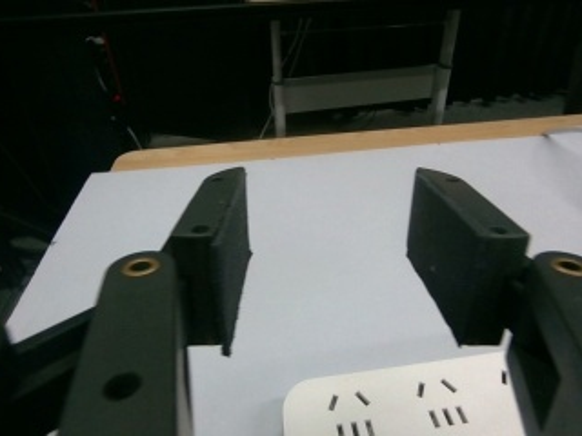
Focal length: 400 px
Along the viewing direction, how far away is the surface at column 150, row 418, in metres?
Estimated at 0.05 m.

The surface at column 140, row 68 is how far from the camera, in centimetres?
It's 185 cm away.

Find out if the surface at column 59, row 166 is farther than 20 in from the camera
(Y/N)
Y.

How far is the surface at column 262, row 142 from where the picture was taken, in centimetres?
I'd say 56 cm.

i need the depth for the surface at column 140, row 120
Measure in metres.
It's 1.98 m away.

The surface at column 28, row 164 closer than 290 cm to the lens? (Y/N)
Y.

